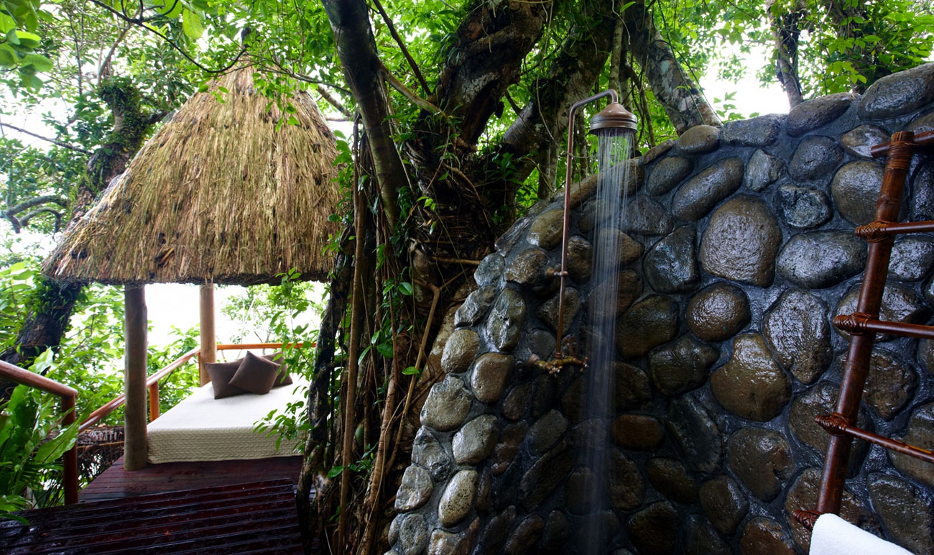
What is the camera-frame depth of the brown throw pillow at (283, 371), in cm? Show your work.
Edge pixels: (271, 353), (284, 385)
Actual size across the line of sight ≈ 33.2 cm
Size in the image = √((284 - 271)² + (385 - 353)²) = 35 px
Focal length ≈ 490 px
Depth = focal length × actual size / size in the image = 490 × 33.2 / 35 = 464.8 cm
